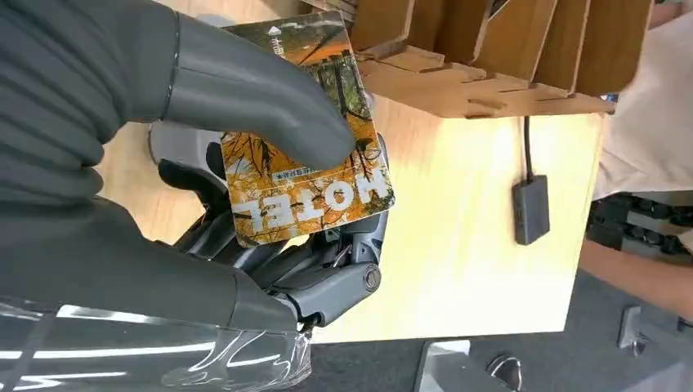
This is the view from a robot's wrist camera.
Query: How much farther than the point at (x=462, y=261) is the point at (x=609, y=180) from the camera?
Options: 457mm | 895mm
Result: 457mm
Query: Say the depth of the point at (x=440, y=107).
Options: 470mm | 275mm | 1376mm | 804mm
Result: 275mm
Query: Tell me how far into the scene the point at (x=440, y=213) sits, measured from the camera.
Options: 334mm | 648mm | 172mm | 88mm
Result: 334mm
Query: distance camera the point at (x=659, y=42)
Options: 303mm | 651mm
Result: 651mm
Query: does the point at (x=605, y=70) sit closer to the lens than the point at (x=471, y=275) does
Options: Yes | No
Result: Yes
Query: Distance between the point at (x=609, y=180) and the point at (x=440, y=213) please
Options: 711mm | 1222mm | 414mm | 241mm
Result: 711mm
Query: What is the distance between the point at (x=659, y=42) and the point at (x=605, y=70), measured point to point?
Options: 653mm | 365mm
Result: 653mm
